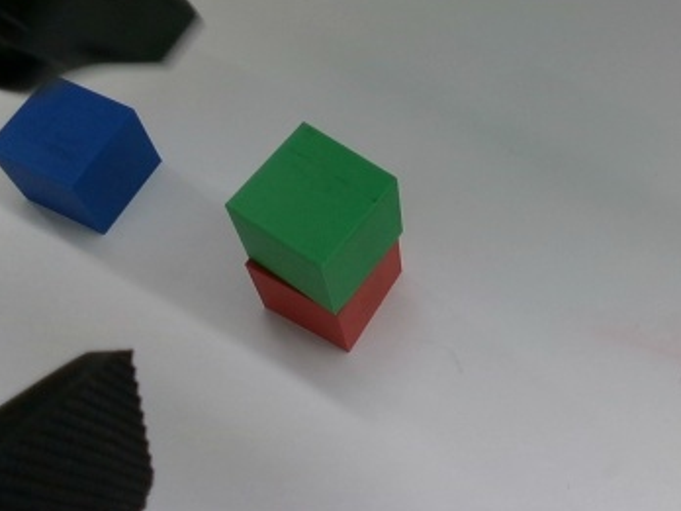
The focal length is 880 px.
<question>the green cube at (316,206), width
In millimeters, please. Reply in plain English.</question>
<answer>Measured across, the green cube at (316,206) comes to 69 mm.</answer>
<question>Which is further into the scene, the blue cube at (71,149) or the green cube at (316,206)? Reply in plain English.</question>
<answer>Comparing how far the blue cube at (71,149) and the green cube at (316,206) are from the camera, the farther is the blue cube.</answer>
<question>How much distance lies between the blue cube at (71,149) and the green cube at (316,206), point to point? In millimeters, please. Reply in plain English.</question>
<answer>The blue cube at (71,149) and the green cube at (316,206) are 151 mm apart.</answer>
